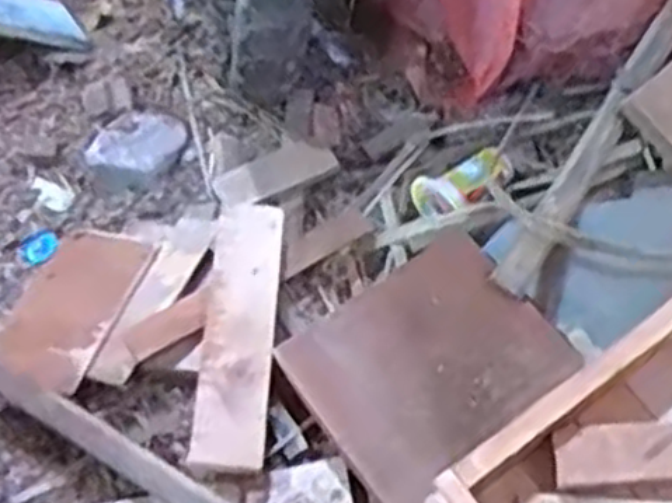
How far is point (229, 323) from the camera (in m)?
0.814
